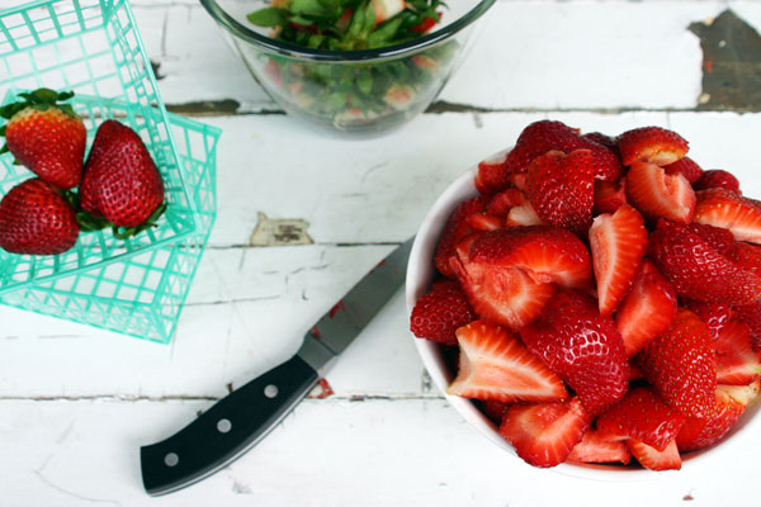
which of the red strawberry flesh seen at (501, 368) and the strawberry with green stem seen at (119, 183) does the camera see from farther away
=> strawberry with green stem
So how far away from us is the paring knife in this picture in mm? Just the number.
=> 512
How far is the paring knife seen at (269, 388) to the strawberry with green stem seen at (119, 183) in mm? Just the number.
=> 122
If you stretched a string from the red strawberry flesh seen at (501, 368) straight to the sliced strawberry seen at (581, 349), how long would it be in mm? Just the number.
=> 36
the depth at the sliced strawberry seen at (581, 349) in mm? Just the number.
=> 411
